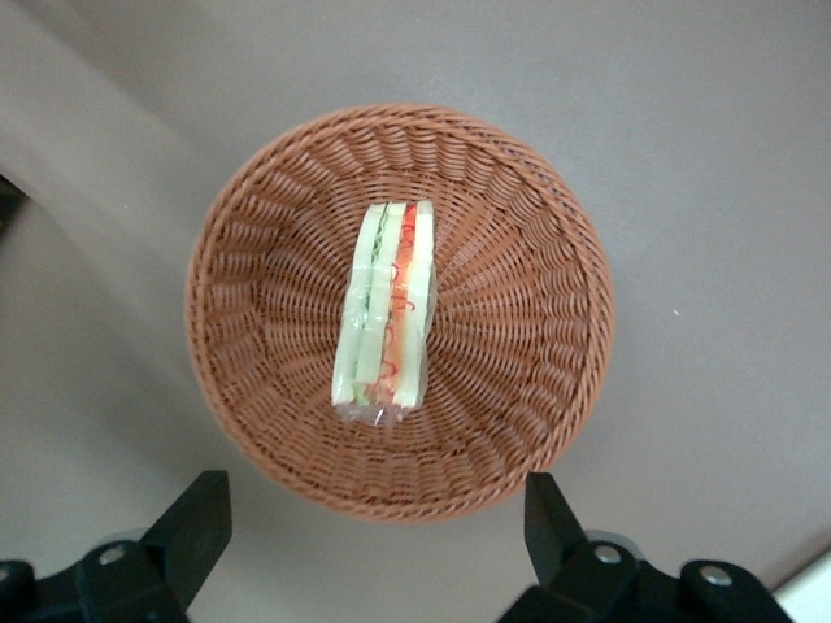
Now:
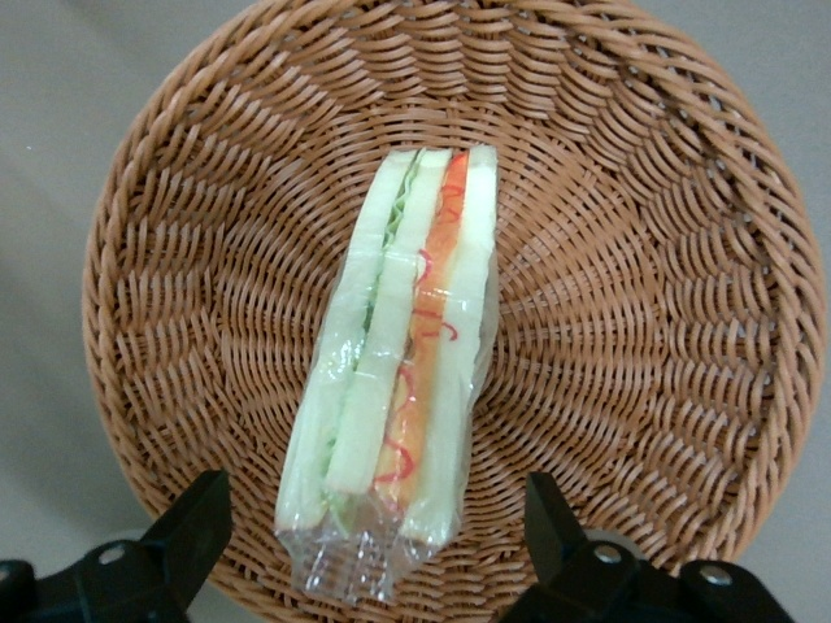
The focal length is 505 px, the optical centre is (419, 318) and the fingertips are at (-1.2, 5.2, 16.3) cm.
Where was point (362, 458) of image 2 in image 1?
[371, 369]
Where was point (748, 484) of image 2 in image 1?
[582, 385]
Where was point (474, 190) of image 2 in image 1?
[420, 227]
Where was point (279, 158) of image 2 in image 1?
[300, 209]
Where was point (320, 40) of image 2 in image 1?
[328, 147]
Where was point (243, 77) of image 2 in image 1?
[283, 168]
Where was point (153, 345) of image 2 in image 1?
[226, 331]
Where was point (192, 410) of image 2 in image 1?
[250, 373]
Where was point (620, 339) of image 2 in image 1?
[514, 309]
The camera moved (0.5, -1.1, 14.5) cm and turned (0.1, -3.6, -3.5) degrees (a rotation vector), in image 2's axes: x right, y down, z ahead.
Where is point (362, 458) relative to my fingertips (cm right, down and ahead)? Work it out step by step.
Match in image 1: (371, 369)
Lens distortion: small
With the camera's turn undone = (371, 369) rotated by (-0.1, 3.6, 3.5) degrees = (400, 368)
Shift in y = 368 - 458 = -90 px
Pixels from centre = 368 - 318 = 50 px
Depth = (focal length · move down - pixels from centre · move ahead) / shift = (505 · (-1.1) - 50 · 14.5) / (-90) = (-555.5 - 725) / (-90) = -1280.5 / (-90) = 14.2 cm
Right of the camera = (x - centre x) · depth / focal length = (362 - 419) · 14.2 / 505 = -1.6 cm
Down from the camera = (y - centre y) · depth / focal length = (458 - 318) · 14.2 / 505 = 3.9 cm
Offset = (right, down, depth) - fingertips = (-1.6, 3.9, 14.2) - (-1.2, 5.2, 16.3) = (-0.4, -1.3, -2.1) cm
Would the fingertips close on that exact spot? maybe
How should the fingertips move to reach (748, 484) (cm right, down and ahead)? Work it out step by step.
Match in image 1: (582, 385)
Lens distortion: small
With the camera's turn undone = (582, 385) rotated by (-0.1, 3.6, 3.5) degrees = (613, 398)
Shift in x = 613 - 748 = -135 px
Pixels from centre = 613 - 419 = 194 px
Depth = (focal length · move right - pixels from centre · move ahead) / shift = (505 · 0.5 - 194 · 14.5) / (-135) = (252.5 - 2813) / (-135) = -2560.5 / (-135) = 19.0 cm
Right of the camera = (x - centre x) · depth / focal length = (748 - 419) · 19.0 / 505 = 12.4 cm
Down from the camera = (y - centre y) · depth / focal length = (484 - 318) · 19.0 / 505 = 6.2 cm
Offset = (right, down, depth) - fingertips = (12.4, 6.2, 19.0) - (-1.2, 5.2, 16.3) = (13.6, 1.0, 2.7) cm
Would the fingertips close on that exact spot? no
